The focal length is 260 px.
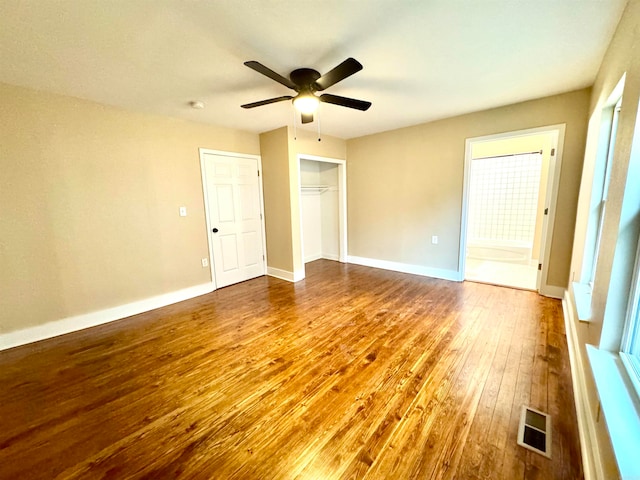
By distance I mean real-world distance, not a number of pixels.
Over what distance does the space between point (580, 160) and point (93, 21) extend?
4.61 metres

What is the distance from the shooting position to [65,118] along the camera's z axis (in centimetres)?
265

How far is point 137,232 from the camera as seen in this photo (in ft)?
10.6

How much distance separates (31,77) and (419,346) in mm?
4127

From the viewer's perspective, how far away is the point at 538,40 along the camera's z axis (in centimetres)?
192

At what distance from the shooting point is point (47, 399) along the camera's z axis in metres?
1.87

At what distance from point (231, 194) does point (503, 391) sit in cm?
393

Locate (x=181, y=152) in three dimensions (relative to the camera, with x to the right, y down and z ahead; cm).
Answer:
(-187, -118, 351)

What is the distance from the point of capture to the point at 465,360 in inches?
84.7

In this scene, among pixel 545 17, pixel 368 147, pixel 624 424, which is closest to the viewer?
pixel 624 424

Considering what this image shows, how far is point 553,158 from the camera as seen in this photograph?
10.4 ft

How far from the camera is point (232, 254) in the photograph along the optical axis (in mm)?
4219

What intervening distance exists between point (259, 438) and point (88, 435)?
1.04 m

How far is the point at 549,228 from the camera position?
10.7ft

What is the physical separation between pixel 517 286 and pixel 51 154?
581cm

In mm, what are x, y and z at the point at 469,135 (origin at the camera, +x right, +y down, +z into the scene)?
(2125, -1486, 3709)

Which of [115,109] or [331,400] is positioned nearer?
[331,400]

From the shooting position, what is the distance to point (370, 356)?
2.24m

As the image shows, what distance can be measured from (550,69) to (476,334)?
8.39 ft

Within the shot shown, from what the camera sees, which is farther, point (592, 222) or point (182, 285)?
point (182, 285)

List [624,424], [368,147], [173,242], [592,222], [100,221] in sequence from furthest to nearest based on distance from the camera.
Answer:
1. [368,147]
2. [173,242]
3. [100,221]
4. [592,222]
5. [624,424]

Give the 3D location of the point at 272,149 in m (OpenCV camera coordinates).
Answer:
(-0.77, -1.46, 4.21)
